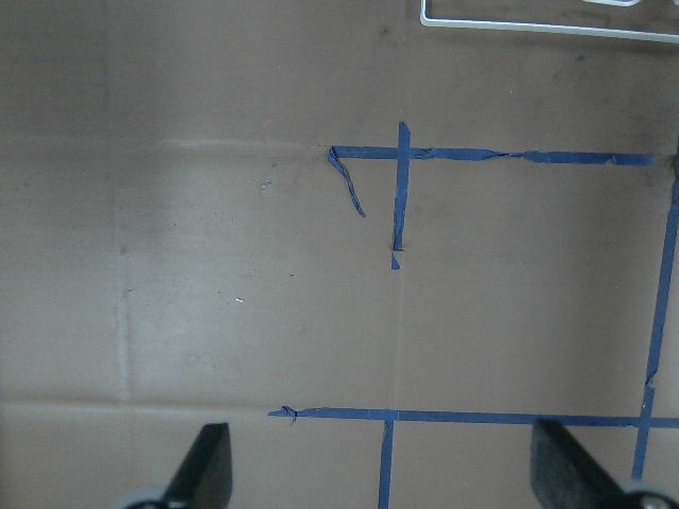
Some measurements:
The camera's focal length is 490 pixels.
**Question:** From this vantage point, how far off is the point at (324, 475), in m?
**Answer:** Around 0.472 meters.

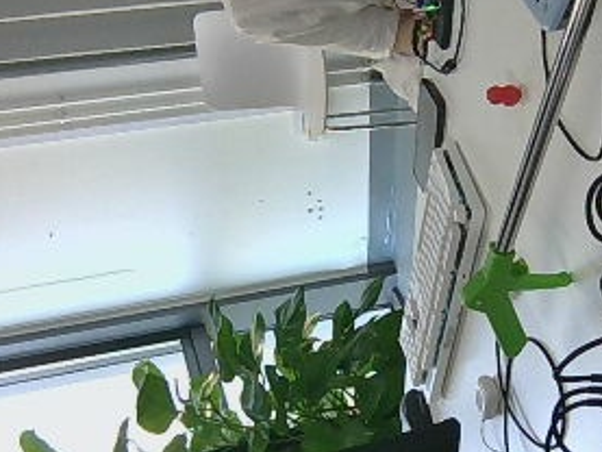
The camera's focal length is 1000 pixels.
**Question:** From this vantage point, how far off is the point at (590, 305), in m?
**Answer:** Around 0.959 meters.

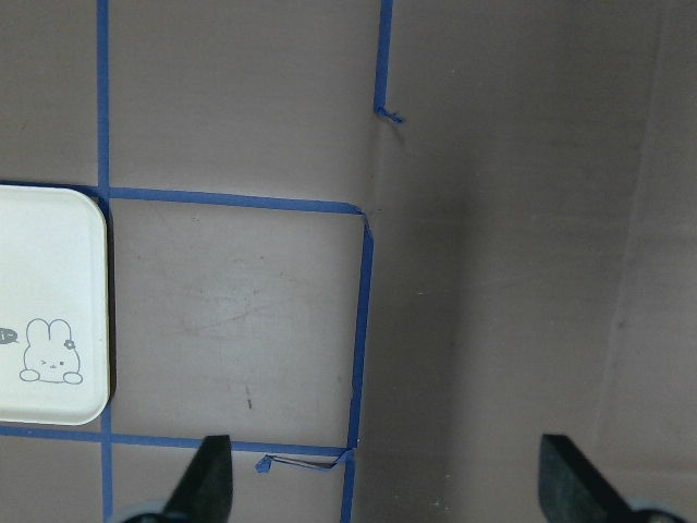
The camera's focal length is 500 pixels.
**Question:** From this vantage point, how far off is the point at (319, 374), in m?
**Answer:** Around 0.485 meters.

